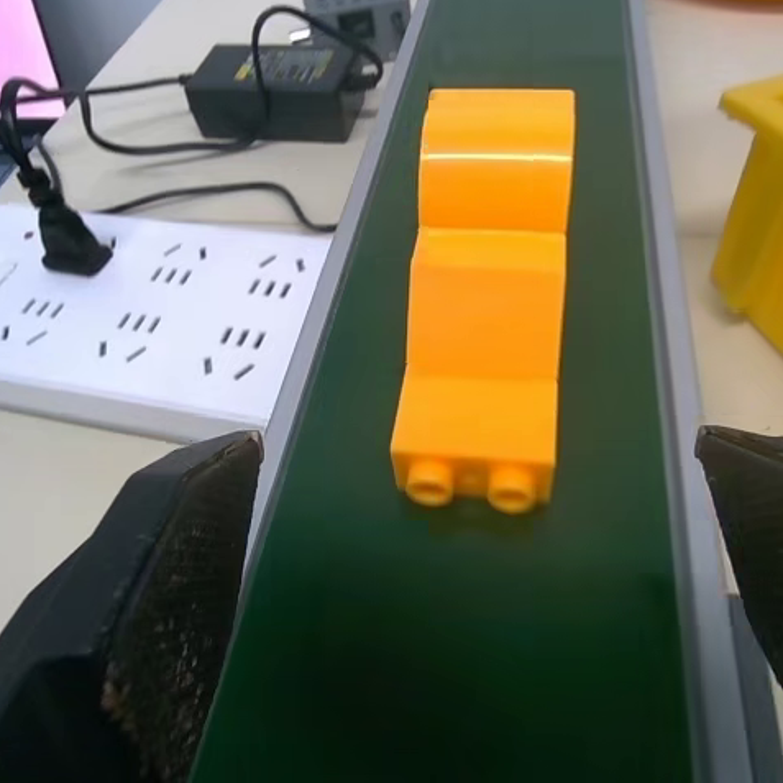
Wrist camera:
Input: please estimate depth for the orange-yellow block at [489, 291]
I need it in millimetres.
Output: 123 mm.
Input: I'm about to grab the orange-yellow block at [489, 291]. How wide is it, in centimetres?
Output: 2.9 cm.
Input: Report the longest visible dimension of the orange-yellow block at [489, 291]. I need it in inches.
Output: 3.2 in.
